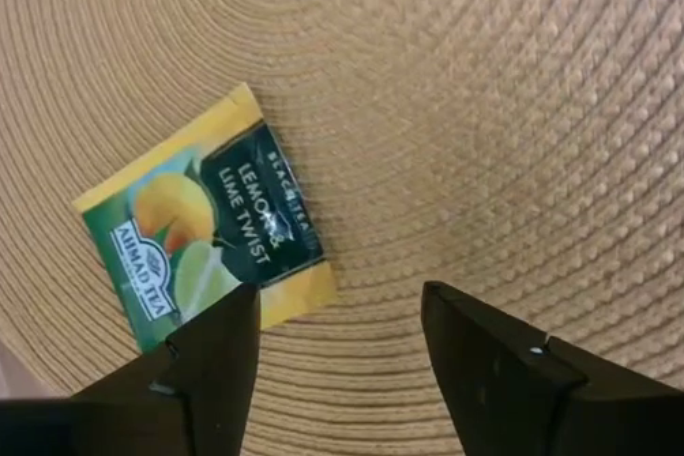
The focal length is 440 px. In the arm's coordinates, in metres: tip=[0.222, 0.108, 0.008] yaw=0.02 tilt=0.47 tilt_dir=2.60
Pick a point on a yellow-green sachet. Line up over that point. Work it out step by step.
Yellow-green sachet: pixel (205, 238)
Where the gripper would land: (366, 293)
Gap right in the picture ≈ -0.051 m
Gap up in the picture ≈ 0.013 m
Picture right, in the arm's axes = (cos(yaw), sin(yaw)) = (cos(0.02), sin(0.02)) = (1.000, 0.020)
Picture up, in the arm's axes = (-sin(yaw), cos(yaw)) = (-0.020, 1.000)
Move = gap right × picture right + gap up × picture up = -0.051 × (1.000, 0.020) + 0.013 × (-0.020, 1.000) = (-0.051, 0.012) m
New position = tip + move = (0.222, 0.108) + (-0.051, 0.012) = (0.171, 0.120) m
Distance to move = √((-0.051)² + 0.012²) = 0.052 m
Lined up to begin with (within 0.02 m)? 0.052 ≥ 0.02, so no
